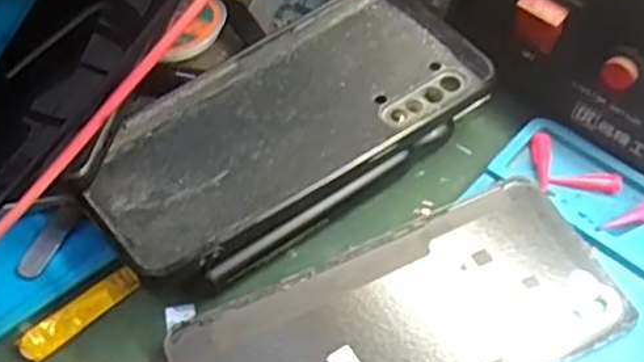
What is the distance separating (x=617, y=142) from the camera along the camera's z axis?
0.30m

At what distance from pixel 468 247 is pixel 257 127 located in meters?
0.09

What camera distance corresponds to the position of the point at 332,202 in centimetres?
27.6

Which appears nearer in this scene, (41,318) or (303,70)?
(41,318)

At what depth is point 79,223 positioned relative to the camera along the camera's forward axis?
0.28m

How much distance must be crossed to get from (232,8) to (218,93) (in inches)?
2.02

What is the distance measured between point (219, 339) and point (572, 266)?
132 millimetres

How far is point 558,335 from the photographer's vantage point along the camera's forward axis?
0.847 ft

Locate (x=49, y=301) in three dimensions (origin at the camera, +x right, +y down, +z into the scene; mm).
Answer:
(-97, 43, 258)

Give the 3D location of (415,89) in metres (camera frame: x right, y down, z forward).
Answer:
(0.037, -0.037, 0.299)

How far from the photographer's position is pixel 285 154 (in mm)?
278

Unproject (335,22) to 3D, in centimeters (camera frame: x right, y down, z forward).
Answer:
(0.6, -6.8, 31.8)

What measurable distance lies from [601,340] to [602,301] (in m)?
0.01

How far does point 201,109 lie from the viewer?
0.968 ft

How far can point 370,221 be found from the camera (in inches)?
11.45

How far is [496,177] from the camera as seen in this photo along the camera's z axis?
0.979 ft

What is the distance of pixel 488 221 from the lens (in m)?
0.28

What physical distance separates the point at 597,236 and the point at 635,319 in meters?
0.04

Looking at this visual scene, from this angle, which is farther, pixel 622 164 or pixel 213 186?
pixel 622 164

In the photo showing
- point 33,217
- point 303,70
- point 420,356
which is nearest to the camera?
point 420,356

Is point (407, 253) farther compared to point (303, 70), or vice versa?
point (303, 70)

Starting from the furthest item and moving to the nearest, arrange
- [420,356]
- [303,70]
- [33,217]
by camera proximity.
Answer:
[303,70] > [33,217] > [420,356]

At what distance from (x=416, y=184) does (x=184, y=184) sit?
9.5 cm
